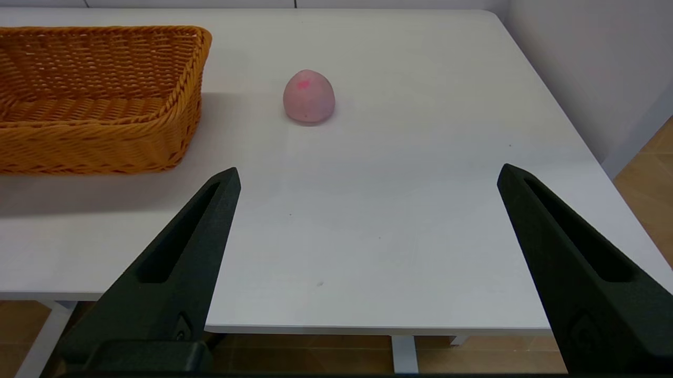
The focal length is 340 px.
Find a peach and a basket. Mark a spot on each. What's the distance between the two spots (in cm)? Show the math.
Peach: at (309, 97), depth ≈ 38.2 cm
Basket: at (105, 142), depth ≈ 30.7 cm
Offset in the image plane ≈ 19.0 cm
Depth offset = 38.2 − 30.7 = 7.5 cm
Total distance = √(offset in the image plane² + depth offset²) = √(19.0² + 7.5²) = 20.4 cm
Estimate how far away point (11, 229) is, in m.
0.316
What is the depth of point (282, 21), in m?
0.605
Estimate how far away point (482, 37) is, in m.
0.545
